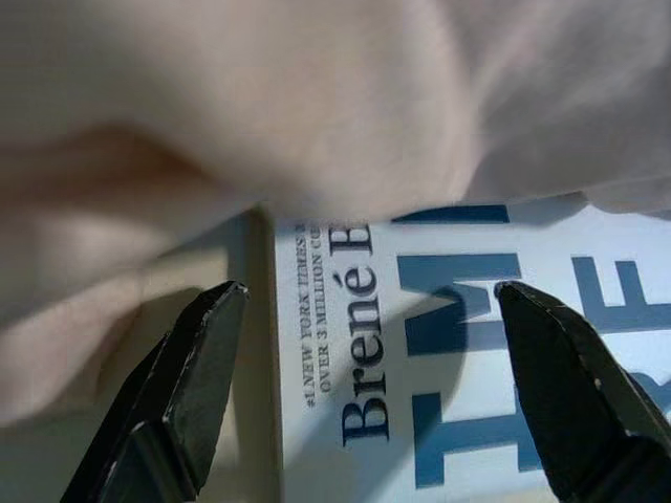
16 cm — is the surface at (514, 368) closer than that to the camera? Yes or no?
yes
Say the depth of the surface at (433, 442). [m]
approximately 0.109 m
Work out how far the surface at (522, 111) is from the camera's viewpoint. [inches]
approximately 3.3 in
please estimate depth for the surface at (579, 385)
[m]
approximately 0.075 m
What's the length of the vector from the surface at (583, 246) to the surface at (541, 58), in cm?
approximately 7.6 cm
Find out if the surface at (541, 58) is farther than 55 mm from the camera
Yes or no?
yes
